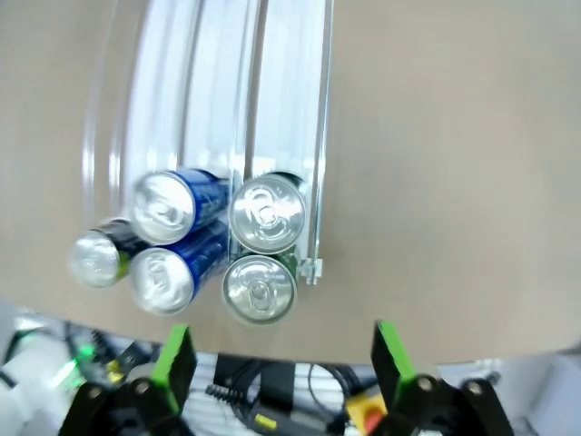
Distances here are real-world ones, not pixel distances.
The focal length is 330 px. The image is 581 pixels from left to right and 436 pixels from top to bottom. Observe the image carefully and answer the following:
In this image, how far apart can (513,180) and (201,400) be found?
0.64 meters

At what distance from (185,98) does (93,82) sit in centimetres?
14.2

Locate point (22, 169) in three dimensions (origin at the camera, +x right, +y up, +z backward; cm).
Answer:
(-39.2, 8.3, -36.2)

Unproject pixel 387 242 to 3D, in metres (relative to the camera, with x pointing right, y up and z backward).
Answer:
(0.105, -0.018, -0.354)

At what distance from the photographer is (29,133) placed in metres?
0.35

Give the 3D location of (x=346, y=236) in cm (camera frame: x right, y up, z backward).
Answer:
(5.9, -1.1, -35.5)

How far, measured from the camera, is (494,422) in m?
0.07

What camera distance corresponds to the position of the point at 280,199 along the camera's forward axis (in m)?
0.21

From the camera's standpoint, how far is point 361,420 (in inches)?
18.85

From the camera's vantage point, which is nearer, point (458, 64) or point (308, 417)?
point (458, 64)

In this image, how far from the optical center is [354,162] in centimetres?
34.1

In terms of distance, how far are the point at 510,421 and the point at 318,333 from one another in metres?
1.92

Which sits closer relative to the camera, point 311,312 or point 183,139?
point 183,139

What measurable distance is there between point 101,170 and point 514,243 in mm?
519

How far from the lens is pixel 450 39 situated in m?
0.31

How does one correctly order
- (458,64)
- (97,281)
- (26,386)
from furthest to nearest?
(26,386) > (458,64) > (97,281)

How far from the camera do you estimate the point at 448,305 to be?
363mm

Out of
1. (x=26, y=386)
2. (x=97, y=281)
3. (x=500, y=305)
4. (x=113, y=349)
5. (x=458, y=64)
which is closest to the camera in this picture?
(x=97, y=281)

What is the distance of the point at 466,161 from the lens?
1.097ft

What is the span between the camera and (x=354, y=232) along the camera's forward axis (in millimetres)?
353

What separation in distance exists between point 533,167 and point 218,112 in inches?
15.06

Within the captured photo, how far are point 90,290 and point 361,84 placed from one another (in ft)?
1.39

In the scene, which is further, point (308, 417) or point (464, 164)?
point (308, 417)
